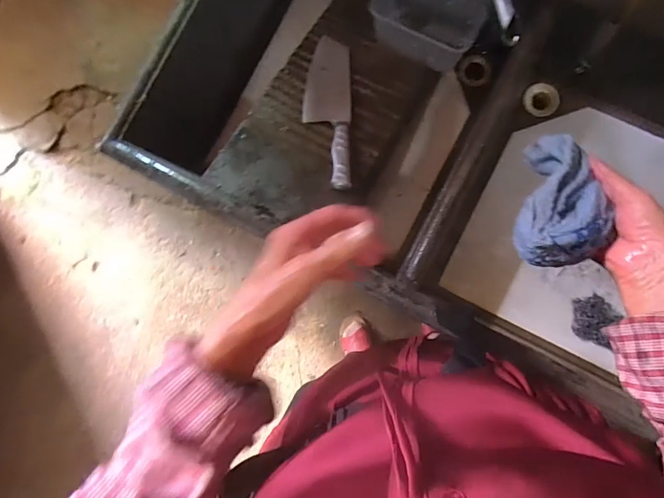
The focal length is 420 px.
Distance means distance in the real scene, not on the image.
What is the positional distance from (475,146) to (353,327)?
2.490 feet

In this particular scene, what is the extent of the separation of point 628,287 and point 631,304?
14 mm

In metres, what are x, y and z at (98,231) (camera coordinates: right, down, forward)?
(-0.703, -0.055, 1.362)

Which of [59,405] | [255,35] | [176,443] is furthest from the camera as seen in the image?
[59,405]

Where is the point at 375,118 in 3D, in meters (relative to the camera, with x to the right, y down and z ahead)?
(0.066, -0.193, 0.617)

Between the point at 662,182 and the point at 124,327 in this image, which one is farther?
the point at 124,327

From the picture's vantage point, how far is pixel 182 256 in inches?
52.13

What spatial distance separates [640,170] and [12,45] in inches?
66.43

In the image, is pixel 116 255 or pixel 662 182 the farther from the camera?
pixel 116 255

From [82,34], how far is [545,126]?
1363mm

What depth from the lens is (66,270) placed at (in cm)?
136.4

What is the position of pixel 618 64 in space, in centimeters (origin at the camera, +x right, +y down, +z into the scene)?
(43.6, -28.1, 59.9)

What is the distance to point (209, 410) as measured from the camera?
282 millimetres

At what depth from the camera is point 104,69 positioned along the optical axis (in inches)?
52.19

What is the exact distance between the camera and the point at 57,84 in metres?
1.37

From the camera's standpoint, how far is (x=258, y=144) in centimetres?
61.1

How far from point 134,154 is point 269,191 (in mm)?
192

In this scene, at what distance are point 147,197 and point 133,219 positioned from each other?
77 millimetres

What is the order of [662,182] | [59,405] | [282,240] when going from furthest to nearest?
1. [59,405]
2. [662,182]
3. [282,240]

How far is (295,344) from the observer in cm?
125.6

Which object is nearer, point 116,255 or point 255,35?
point 255,35

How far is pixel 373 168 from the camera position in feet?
2.00

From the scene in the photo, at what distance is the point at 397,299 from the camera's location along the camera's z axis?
0.54 metres
